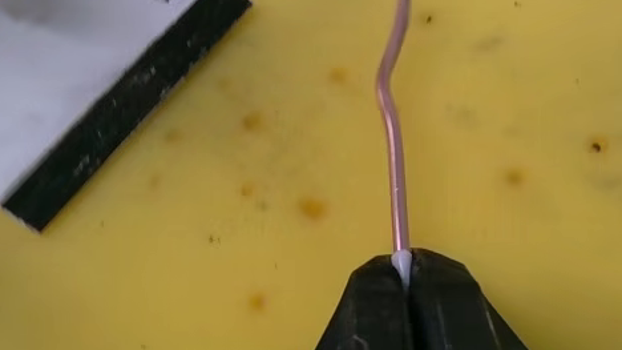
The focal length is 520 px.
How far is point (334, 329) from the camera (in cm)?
7.6
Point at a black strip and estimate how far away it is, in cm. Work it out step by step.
Position in the image: (148, 83)
Opposite edges: (110, 88), (143, 118)
Apparent size = sqrt((143 - 110)^2 + (118 - 88)^2) = 45 px
Actual size: about 1.1 cm
Depth = focal length * actual size / apparent size = 520 * 1.1 / 45 = 12.7 cm
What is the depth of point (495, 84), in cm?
12.9
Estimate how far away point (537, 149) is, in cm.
12.0
